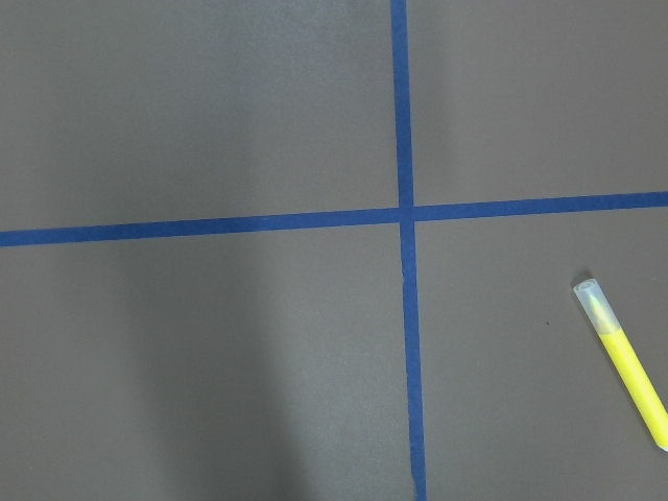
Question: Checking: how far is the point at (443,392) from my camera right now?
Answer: 333 mm or so.

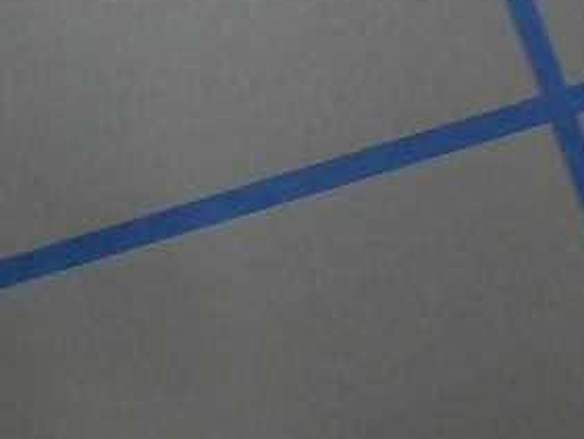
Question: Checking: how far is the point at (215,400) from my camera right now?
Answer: 327 mm or so.

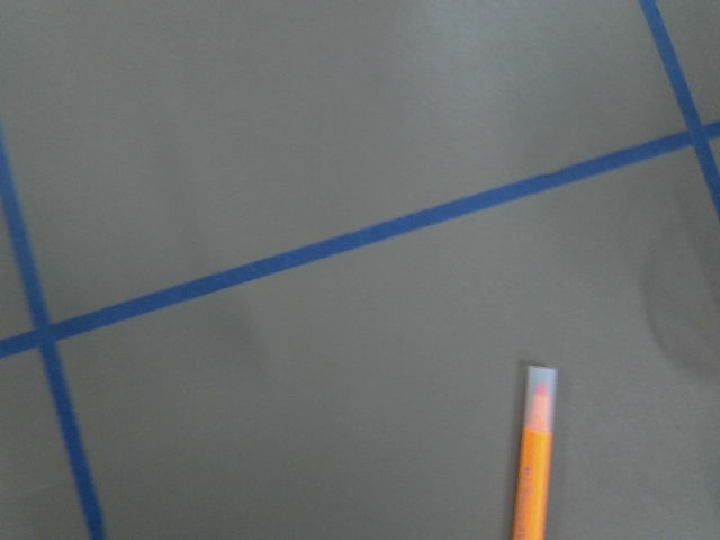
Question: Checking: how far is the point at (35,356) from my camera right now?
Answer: 287 mm or so.

